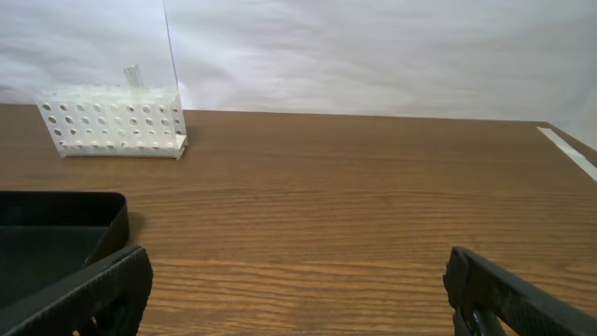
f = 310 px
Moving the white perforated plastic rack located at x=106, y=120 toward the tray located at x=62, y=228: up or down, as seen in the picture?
down
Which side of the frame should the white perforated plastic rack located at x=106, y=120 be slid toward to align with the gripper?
right
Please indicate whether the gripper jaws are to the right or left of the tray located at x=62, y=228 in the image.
right
